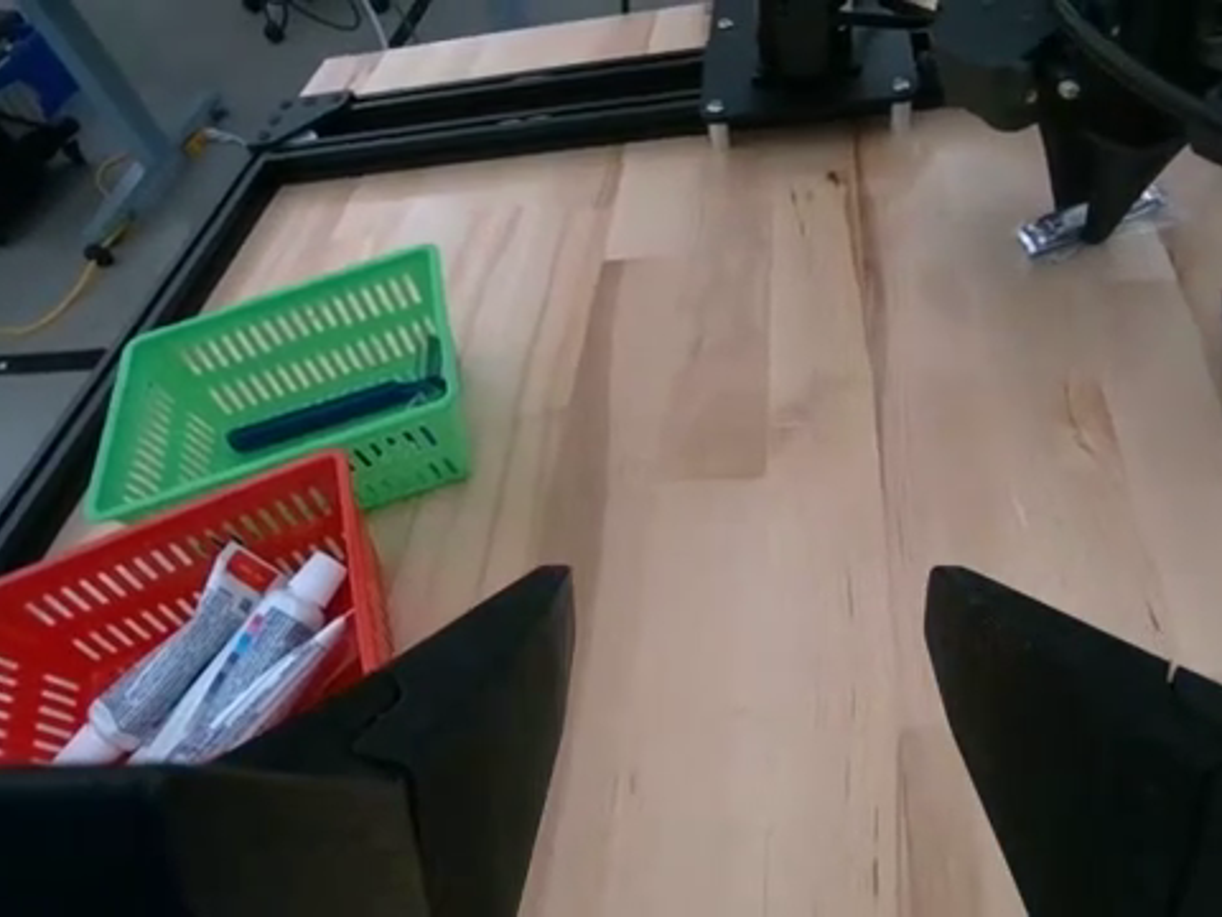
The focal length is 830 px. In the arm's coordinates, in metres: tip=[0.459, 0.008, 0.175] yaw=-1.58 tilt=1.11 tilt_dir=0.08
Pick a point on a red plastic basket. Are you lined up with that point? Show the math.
Red plastic basket: at (44, 635)
Where the gripper would land if it went straight down: below the image
Offset right in the image ≈ -0.287 m
Offset up in the image ≈ 0.108 m
Image right, in the arm's axes = (cos(yaw), sin(yaw)) = (cos(-1.58), sin(-1.58)) = (-0.009, -1.000)
Image up, in the arm's axes = (-sin(yaw), cos(yaw)) = (1.000, -0.009)
Move = offset right * image right + offset up * image up = -0.287 * (-0.009, -1.000) + 0.108 * (1.000, -0.009) = (0.111, 0.286) m
Target = tip + move = (0.459, 0.008) + (0.111, 0.286) = (0.570, 0.294) m
Distance to move = sqrt(0.111^2 + 0.286^2) = 0.307 m
Lined up (within 0.02 m)? 0.307 >= 0.02, so no
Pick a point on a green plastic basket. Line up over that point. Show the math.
Green plastic basket: at (253, 360)
Where the gripper would land if it went straight down: below the image
Offset right in the image ≈ -0.246 m
Offset up in the image ≈ 0.252 m
Image right, in the arm's axes = (cos(yaw), sin(yaw)) = (cos(-1.58), sin(-1.58)) = (-0.009, -1.000)
Image up, in the arm's axes = (-sin(yaw), cos(yaw)) = (1.000, -0.009)
Move = offset right * image right + offset up * image up = -0.246 * (-0.009, -1.000) + 0.252 * (1.000, -0.009) = (0.254, 0.244) m
Target = tip + move = (0.459, 0.008) + (0.254, 0.244) = (0.713, 0.252) m
Distance to move = sqrt(0.254^2 + 0.244^2) = 0.352 m
Lined up already (within 0.02 m)? 0.352 >= 0.02, so no
